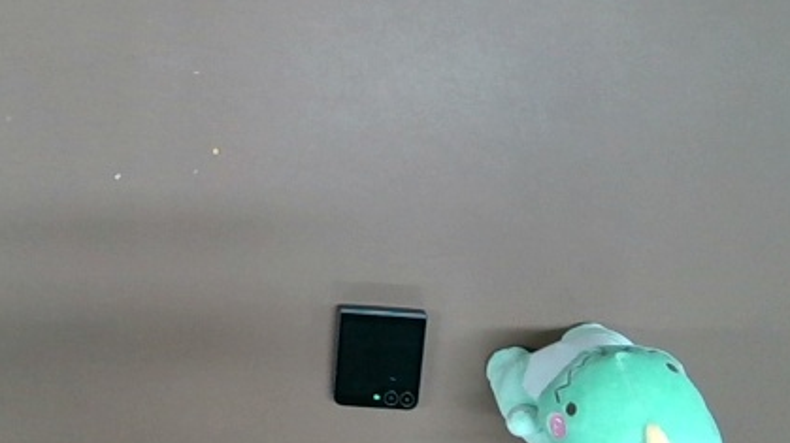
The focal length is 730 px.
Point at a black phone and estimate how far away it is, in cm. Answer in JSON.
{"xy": [379, 340], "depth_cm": 59.5}
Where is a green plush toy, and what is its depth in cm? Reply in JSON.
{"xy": [609, 408], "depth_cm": 43.4}
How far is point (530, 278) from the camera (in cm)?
59.3
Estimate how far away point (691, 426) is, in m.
0.42
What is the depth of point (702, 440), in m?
0.42
